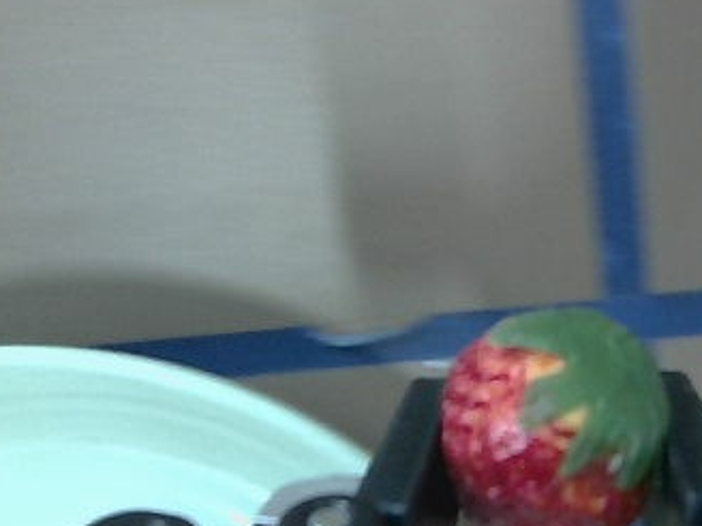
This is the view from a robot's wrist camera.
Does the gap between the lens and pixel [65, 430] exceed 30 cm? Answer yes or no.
no

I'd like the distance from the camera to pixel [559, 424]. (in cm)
About 12.3 cm.

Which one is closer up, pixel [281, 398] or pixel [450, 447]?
Looks like pixel [450, 447].

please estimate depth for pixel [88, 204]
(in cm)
Roughly 19.8 cm from the viewpoint.

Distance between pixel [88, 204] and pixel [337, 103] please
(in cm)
That's roughly 5.1 cm.

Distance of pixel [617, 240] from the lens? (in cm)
The camera is 19.2 cm from pixel [617, 240].

